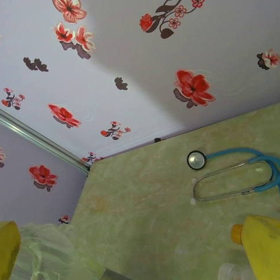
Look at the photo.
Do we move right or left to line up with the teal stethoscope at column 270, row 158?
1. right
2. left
1
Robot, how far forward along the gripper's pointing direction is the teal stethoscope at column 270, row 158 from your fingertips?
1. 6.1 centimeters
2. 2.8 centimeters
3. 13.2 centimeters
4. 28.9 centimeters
4
